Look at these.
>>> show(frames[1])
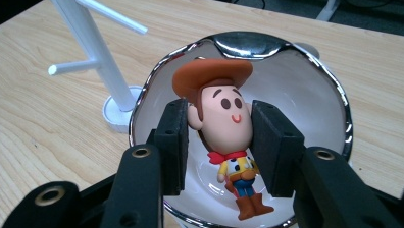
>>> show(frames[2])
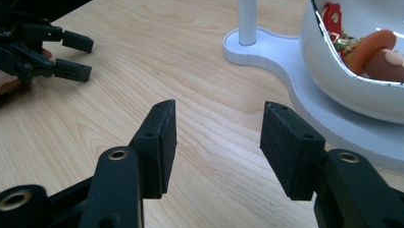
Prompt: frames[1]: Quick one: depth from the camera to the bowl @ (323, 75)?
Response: 0.129 m

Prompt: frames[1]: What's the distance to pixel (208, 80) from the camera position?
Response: 0.100 m

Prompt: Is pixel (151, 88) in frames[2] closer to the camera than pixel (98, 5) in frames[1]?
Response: nope

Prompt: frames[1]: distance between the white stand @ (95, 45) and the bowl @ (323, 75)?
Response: 0.170 m

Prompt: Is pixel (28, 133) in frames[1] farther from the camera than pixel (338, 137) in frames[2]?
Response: yep

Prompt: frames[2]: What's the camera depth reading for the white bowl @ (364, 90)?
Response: 0.129 m

